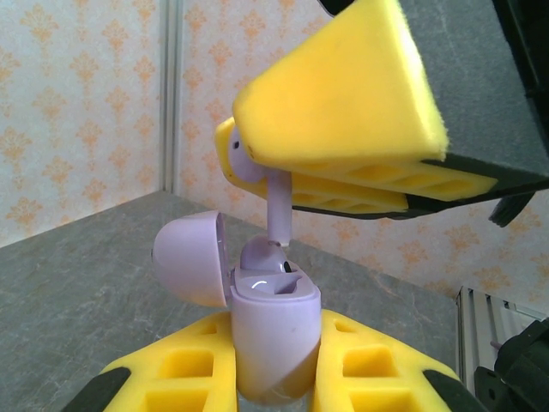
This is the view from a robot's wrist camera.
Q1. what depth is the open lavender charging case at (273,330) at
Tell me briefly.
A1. Somewhere near 6.7cm.

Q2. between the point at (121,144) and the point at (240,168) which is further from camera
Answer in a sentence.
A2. That's the point at (121,144).

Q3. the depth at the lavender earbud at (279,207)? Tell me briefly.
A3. Close to 7.6cm.

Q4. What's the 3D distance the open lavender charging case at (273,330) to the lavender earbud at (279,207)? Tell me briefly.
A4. Straight line: 2.6cm.

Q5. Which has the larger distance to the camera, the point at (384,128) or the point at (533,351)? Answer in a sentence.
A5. It's the point at (533,351).

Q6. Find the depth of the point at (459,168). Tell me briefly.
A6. Around 6.6cm.

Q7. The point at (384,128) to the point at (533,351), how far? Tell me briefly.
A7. 36.7cm

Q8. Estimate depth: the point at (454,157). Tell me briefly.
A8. Somewhere near 6.2cm.

